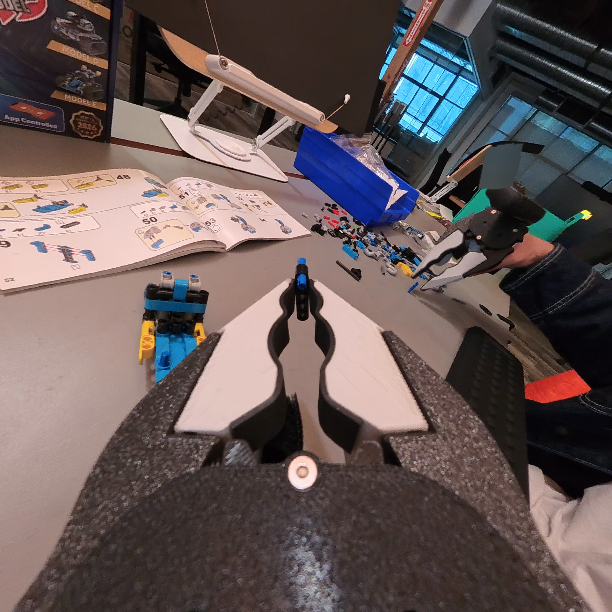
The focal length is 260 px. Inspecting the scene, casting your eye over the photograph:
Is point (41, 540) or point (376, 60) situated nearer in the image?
point (41, 540)

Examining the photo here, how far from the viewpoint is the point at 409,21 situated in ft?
14.256

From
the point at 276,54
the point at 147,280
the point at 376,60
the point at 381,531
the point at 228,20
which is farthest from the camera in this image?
the point at 376,60

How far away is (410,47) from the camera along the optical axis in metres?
3.394

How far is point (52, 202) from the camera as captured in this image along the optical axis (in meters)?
0.220

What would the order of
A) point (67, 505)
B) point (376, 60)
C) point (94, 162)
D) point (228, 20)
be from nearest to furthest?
point (67, 505) → point (94, 162) → point (228, 20) → point (376, 60)

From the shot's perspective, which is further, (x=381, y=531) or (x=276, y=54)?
(x=276, y=54)

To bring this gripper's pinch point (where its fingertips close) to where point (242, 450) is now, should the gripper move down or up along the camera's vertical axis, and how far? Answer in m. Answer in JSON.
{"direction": "down", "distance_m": 0.047}

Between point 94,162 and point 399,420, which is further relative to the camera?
point 94,162

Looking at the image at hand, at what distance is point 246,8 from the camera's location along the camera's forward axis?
337mm

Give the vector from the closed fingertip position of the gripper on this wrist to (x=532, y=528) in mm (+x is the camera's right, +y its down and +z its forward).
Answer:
(42, 56, -105)

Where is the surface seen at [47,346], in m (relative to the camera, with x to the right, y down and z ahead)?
(-0.153, 0.024, 0.152)

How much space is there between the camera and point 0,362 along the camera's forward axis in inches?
5.40

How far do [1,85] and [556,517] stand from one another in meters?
0.706

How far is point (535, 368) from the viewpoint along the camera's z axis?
2.458 meters

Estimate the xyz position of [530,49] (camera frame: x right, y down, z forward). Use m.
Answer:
(3.691, -4.221, 4.226)

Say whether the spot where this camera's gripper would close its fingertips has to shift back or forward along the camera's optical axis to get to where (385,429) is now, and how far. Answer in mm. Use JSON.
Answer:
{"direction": "back", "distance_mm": 89}

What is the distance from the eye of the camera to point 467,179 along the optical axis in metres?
2.184

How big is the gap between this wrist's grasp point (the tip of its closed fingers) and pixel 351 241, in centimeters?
36.9

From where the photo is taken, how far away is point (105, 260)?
205 millimetres

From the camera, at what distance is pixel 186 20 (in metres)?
0.307

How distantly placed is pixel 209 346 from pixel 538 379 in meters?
3.181

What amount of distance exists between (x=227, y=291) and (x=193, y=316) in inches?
2.53

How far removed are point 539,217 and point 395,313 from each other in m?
0.241

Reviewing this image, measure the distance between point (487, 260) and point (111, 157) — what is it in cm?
53.2

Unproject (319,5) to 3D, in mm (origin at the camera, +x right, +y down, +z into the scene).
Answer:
(21, -462, 394)
